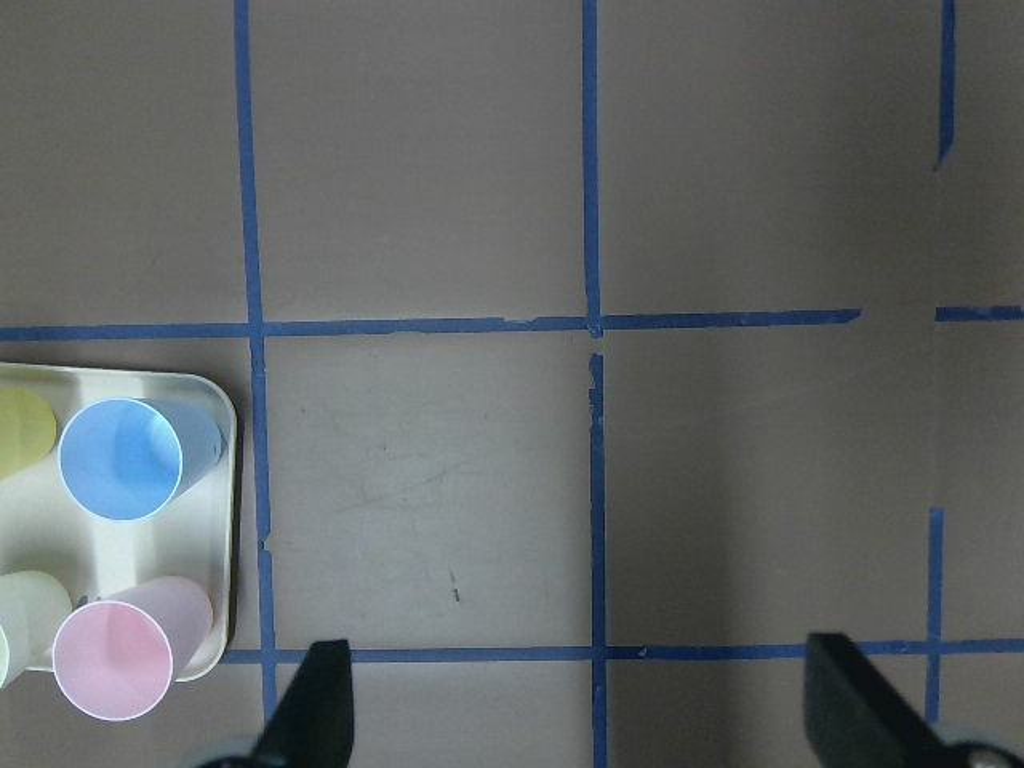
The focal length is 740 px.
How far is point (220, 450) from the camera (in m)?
0.518
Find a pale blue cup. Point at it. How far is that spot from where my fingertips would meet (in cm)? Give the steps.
Where the fingertips would meet: pixel (573, 653), depth ≈ 16.0 cm
Pale blue cup: pixel (130, 455), depth ≈ 50.3 cm
Ahead = object depth - fingertip depth = 50.3 - 16.0 = 34.3 cm
Right of the fingertips ≈ -27.4 cm
Down from the fingertips ≈ -1.1 cm
Total distance = √(ahead² + right² + down²) = √(34.3² + (-27.4)² + (-1.1)²) = 43.9 cm
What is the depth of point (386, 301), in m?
0.525
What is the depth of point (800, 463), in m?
0.529
